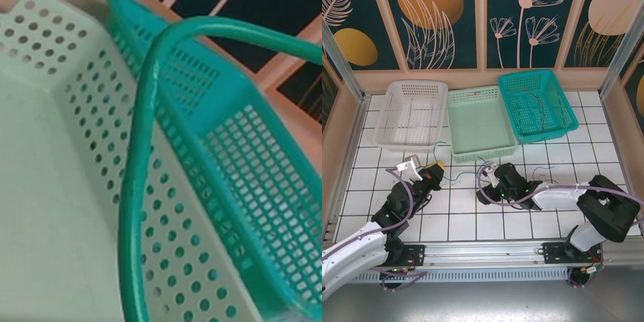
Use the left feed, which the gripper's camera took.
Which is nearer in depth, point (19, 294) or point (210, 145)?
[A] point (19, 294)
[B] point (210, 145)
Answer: A
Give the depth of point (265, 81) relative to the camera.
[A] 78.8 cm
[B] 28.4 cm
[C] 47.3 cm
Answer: A
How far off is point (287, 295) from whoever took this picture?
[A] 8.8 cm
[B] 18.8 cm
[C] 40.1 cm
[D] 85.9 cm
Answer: C
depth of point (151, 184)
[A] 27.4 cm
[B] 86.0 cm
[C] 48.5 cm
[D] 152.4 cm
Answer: C
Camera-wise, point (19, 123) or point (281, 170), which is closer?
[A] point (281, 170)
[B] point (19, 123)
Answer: B
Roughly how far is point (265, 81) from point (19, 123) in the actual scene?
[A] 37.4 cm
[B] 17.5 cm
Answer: A
